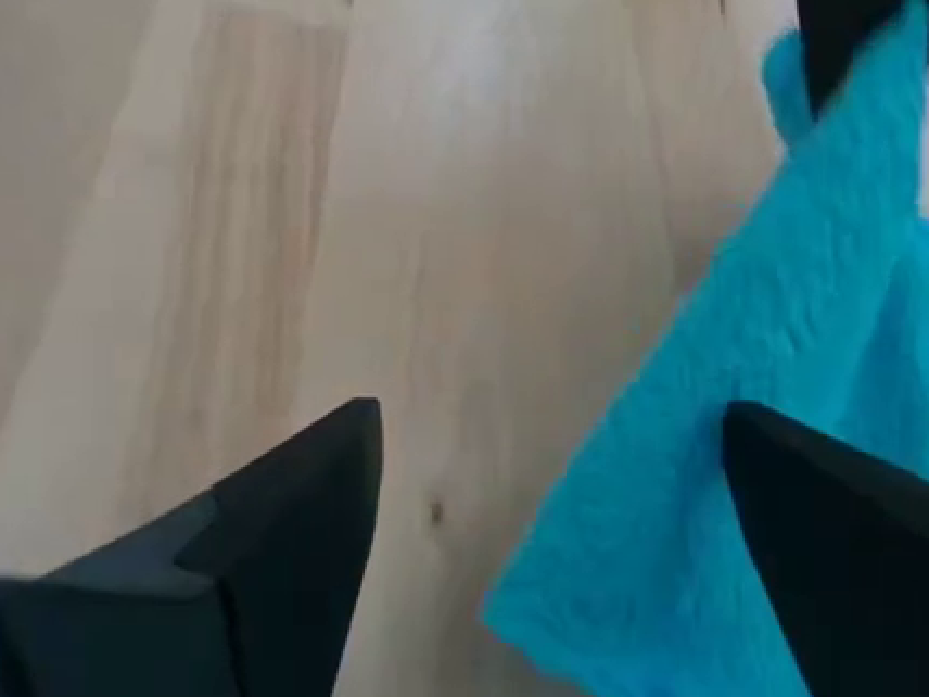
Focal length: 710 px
Tell me which way, left or right, the TCP should go for the teal-blue microfiber towel at (x=832, y=328).
A) left
B) right
=> B
How far ahead of the fingertips, along the approach axis, is the teal-blue microfiber towel at (x=832, y=328)?
=> 0.019 m
State the up/down offset of the teal-blue microfiber towel at (x=832, y=328) from the gripper's pointing line in the gripper frame.
=> up 0.011 m
